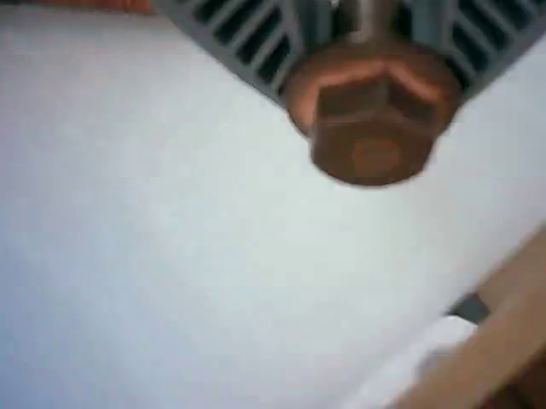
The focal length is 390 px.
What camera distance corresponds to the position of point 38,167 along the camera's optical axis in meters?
0.143

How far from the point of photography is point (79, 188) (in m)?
0.146

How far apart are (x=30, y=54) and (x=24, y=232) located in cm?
6.7

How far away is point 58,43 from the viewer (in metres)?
0.127

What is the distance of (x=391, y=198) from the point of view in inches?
5.63

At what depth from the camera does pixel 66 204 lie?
0.148 metres

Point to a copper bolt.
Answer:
[372, 118]

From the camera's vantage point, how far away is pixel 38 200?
14.8cm

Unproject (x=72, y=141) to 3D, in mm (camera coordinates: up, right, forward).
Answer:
(21, -69, 140)

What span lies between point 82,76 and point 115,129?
2.0cm

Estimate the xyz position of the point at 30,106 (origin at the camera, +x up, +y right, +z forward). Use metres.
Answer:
(0.032, -0.081, 0.135)

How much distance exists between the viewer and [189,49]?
0.411 feet

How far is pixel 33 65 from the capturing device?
0.130 meters

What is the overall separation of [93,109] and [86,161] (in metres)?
0.020
